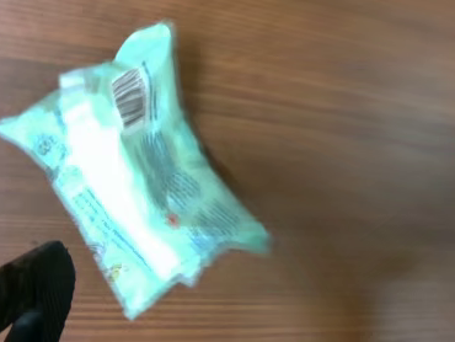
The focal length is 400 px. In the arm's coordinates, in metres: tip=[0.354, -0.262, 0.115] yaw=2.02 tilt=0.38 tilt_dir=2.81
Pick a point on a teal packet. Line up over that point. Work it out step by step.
Teal packet: at (102, 133)
Where the gripper would land: (214, 141)
Offset right in the image ≈ -0.049 m
Offset up in the image ≈ 0.016 m
Image right, in the arm's axes = (cos(yaw), sin(yaw)) = (cos(2.02), sin(2.02)) = (-0.434, 0.901)
Image up, in the arm's axes = (-sin(yaw), cos(yaw)) = (-0.901, -0.434)
Move = offset right * image right + offset up * image up = -0.049 * (-0.434, 0.901) + 0.016 * (-0.901, -0.434) = (0.007, -0.051) m
New position = tip + move = (0.354, -0.262) + (0.007, -0.051) = (0.361, -0.313) m
Distance to move = sqrt(0.007^2 + (-0.051)^2) = 0.051 m
Lined up already (within 0.02 m)? 0.051 >= 0.02, so no
